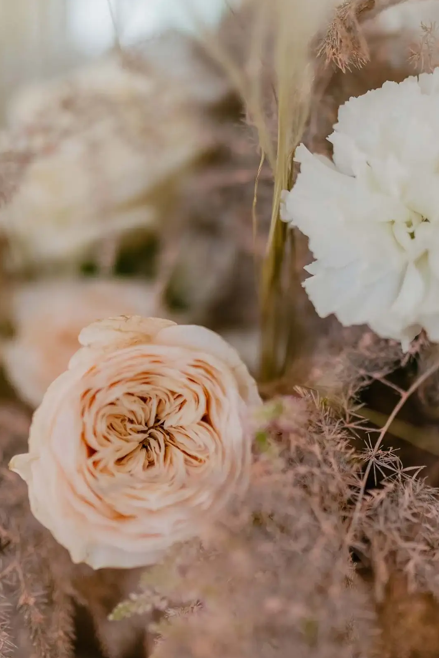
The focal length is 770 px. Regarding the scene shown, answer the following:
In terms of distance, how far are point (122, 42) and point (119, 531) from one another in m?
0.35

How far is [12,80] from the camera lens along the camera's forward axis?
0.59m

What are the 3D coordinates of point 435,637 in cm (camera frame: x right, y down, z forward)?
(10, 14, 34)

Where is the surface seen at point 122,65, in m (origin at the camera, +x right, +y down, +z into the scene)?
(-0.05, -0.14, 0.42)

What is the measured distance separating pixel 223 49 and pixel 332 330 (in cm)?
15

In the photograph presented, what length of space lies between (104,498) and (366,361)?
12 cm

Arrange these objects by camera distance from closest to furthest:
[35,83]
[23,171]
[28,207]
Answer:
[23,171] < [28,207] < [35,83]

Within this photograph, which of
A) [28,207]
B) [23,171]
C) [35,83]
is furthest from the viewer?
[35,83]

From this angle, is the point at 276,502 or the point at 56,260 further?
the point at 56,260

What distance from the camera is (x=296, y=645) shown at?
0.83 feet

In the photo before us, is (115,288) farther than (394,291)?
Yes

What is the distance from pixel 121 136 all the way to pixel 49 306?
4.1 inches

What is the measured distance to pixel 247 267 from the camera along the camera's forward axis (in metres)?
0.44

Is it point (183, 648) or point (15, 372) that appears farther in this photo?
point (15, 372)

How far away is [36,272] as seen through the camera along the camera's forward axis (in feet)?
1.58

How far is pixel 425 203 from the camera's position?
250mm

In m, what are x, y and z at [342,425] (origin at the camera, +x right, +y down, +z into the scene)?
(0.05, 0.04, 0.30)

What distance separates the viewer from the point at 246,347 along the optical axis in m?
0.43

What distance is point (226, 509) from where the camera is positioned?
0.94 ft

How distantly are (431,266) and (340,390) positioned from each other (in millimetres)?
80

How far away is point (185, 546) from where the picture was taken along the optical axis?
28 cm

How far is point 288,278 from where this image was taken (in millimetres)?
356

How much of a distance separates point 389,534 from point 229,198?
23cm
